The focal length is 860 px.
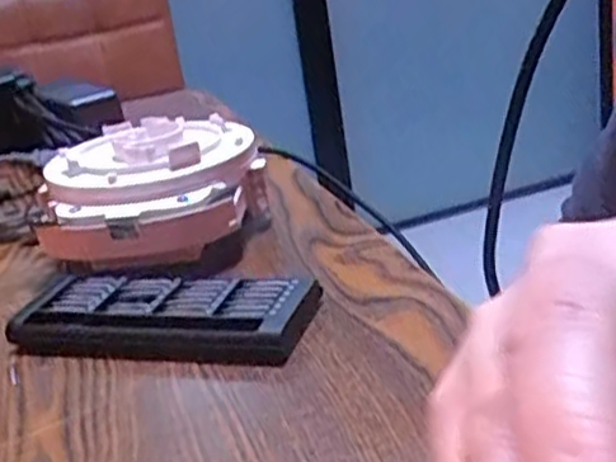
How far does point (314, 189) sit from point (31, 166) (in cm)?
24.0

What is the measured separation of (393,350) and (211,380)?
0.088 metres

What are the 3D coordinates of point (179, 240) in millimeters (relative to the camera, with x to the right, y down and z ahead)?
(-76, 6, 511)

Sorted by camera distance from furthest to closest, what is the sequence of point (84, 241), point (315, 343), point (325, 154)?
point (325, 154) → point (84, 241) → point (315, 343)

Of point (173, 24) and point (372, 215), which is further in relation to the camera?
point (372, 215)

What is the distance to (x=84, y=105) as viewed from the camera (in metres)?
0.802

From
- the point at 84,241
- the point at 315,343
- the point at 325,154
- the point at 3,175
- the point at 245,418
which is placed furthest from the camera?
the point at 325,154

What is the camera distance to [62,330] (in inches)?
17.94

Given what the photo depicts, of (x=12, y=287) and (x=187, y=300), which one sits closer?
(x=187, y=300)

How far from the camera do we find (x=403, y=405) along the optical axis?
0.366m

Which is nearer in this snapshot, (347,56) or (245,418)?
(245,418)

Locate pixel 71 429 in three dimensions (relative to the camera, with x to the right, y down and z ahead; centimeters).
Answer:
(-10.6, 9.0, 39.0)

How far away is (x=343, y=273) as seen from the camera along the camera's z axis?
1.598 ft

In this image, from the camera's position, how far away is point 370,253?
0.511m

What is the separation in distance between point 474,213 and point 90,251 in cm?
181.1

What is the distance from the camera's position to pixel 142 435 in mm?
380

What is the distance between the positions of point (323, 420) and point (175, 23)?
1.201 m

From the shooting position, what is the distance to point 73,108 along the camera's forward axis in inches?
31.33

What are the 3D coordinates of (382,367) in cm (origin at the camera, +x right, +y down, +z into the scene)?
(3.5, 6.3, 39.5)

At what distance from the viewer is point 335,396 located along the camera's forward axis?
379 mm

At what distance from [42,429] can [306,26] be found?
1751 millimetres

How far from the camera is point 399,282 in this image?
0.468 m

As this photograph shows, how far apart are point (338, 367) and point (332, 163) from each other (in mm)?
1810
